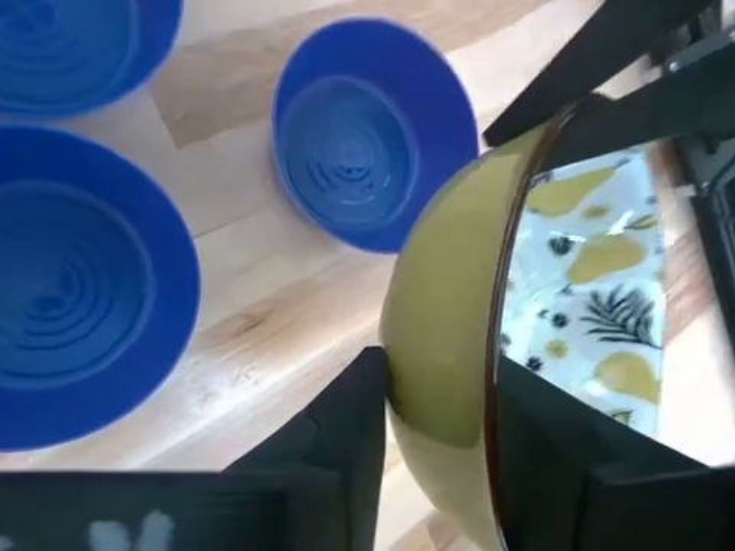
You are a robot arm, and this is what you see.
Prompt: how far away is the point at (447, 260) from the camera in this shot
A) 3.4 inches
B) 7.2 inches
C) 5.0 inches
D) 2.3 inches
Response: A) 3.4 inches

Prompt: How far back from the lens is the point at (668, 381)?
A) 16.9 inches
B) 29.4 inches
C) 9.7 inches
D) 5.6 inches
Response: A) 16.9 inches

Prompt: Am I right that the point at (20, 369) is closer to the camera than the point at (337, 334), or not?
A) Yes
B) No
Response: A) Yes

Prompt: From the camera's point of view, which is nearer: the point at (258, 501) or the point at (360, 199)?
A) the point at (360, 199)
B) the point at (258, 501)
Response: B) the point at (258, 501)

